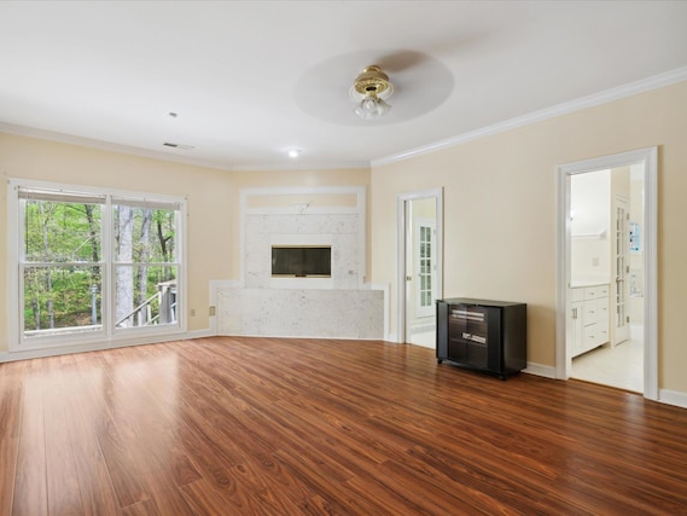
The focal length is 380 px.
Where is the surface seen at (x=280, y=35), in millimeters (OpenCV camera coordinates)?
(-437, -1530, 2579)

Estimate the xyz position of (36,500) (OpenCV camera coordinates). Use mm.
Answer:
(-1521, 1202, 1798)

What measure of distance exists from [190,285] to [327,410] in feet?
11.6

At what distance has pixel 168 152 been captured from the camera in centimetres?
534

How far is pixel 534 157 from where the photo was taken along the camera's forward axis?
160 inches

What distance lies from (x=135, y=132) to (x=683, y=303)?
5729 millimetres

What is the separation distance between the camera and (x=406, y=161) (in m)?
5.38

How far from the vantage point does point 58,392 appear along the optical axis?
10.7 feet

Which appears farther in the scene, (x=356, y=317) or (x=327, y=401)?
(x=356, y=317)

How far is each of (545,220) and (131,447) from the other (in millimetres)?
4111

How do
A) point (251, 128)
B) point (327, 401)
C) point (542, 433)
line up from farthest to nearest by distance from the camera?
1. point (251, 128)
2. point (327, 401)
3. point (542, 433)

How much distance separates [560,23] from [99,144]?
5142 mm

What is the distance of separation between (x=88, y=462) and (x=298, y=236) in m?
4.14

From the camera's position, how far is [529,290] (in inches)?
162

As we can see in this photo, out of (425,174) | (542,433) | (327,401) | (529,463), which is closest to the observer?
(529,463)

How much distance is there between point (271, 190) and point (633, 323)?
21.0 feet

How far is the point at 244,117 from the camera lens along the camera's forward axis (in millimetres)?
4031

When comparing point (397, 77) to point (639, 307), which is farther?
point (639, 307)

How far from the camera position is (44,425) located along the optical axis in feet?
8.58

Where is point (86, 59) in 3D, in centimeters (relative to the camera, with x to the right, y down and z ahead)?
(-199, -153, 283)

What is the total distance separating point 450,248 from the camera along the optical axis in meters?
4.84

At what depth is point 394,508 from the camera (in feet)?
5.93

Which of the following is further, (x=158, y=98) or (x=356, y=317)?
(x=356, y=317)
